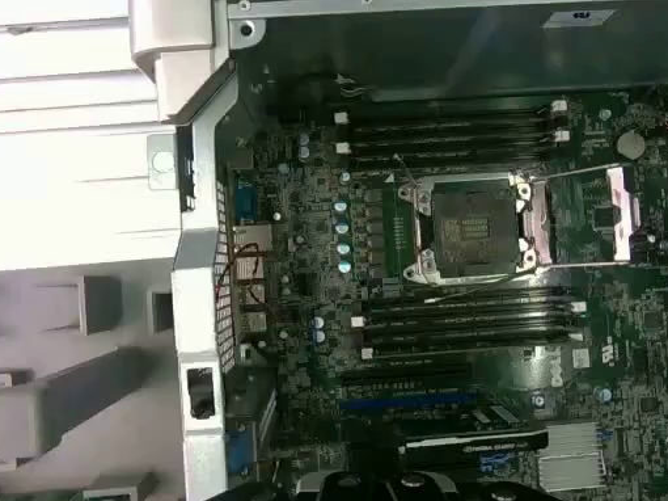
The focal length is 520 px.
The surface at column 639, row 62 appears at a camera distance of 31.0 centimeters.
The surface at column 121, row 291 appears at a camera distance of 36.7 centimeters.
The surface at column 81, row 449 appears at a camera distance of 36.1 centimeters.
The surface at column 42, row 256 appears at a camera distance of 37.1 centimeters.
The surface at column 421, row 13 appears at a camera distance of 21.6 centimeters.
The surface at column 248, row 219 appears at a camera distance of 35.4 centimeters.
